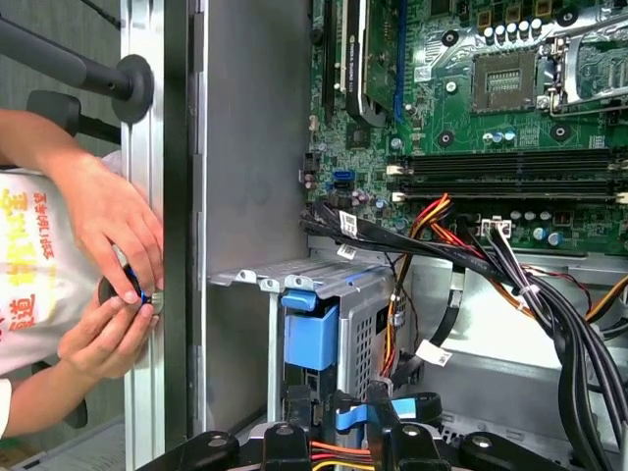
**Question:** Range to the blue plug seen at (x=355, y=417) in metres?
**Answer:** Approximately 0.150 m.

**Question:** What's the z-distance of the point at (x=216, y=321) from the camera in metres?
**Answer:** Approximately 0.262 m.

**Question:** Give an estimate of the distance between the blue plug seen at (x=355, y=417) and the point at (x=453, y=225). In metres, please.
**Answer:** Approximately 0.172 m.

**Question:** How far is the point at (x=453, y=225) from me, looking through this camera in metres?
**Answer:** Approximately 0.277 m.

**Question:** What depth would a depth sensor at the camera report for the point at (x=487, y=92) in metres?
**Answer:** Approximately 0.278 m.

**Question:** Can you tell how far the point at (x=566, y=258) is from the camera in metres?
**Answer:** Approximately 0.267 m.

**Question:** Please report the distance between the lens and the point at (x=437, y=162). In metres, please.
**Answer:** Approximately 0.293 m.

